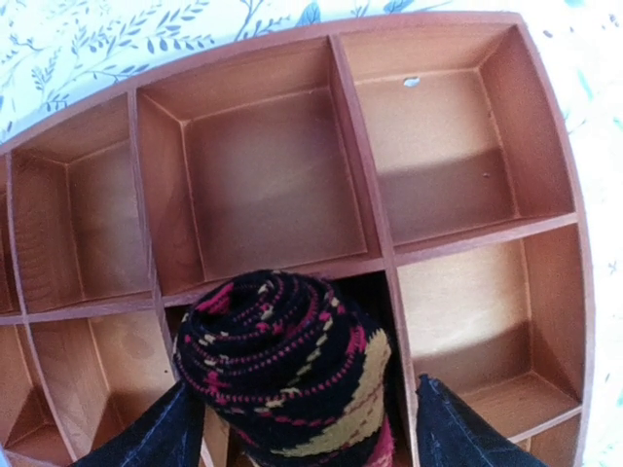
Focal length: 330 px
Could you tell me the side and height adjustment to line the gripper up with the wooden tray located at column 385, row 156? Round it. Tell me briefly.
I'd say 4 centimeters right and 5 centimeters up.
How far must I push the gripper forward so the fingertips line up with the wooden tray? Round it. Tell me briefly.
Approx. 9 centimeters.
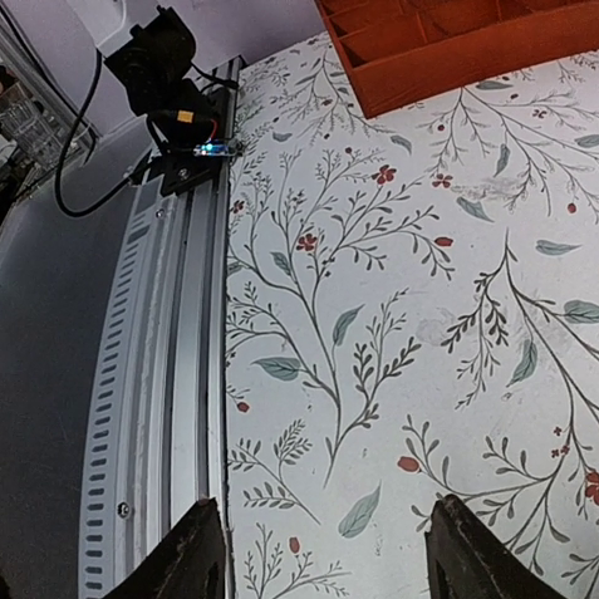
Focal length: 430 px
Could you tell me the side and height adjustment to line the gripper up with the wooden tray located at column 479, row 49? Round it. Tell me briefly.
I'd say 13 centimeters right and 15 centimeters up.
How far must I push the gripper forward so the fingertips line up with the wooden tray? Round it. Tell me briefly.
Approx. 30 centimeters.
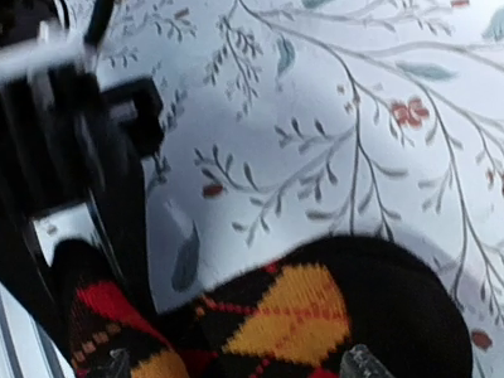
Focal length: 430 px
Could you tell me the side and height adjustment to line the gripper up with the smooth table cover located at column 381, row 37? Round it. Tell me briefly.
I'd say 7 centimeters right and 5 centimeters up.
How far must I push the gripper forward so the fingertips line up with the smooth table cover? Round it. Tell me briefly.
Approx. 13 centimeters.
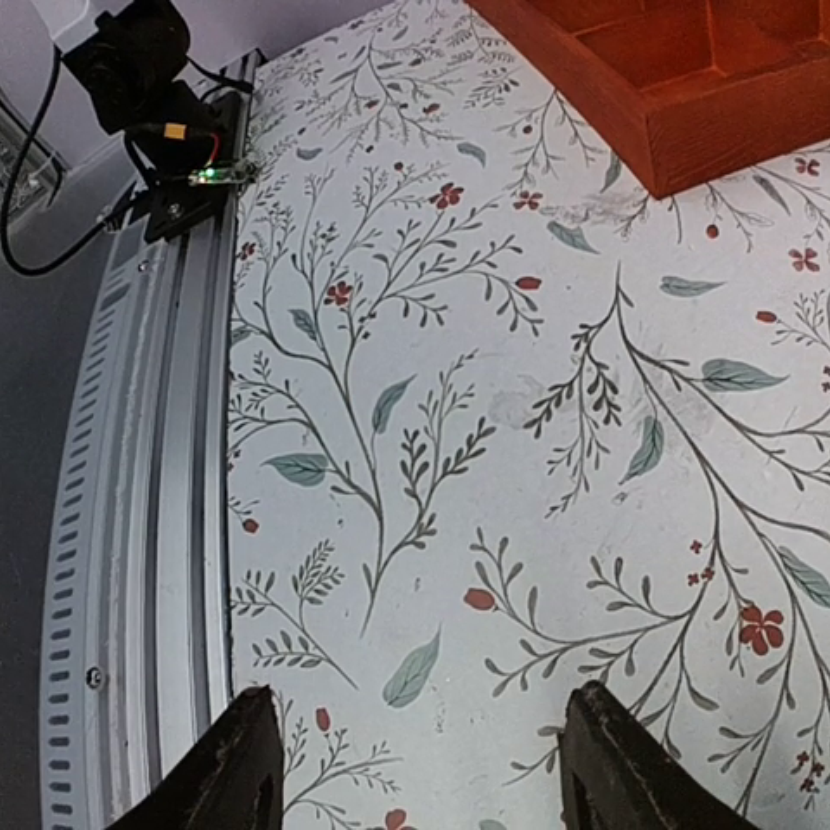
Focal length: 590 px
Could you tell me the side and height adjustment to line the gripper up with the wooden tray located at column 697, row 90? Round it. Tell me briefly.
I'd say 12 centimeters right and 12 centimeters up.
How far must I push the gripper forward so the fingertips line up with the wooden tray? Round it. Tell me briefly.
Approx. 17 centimeters.
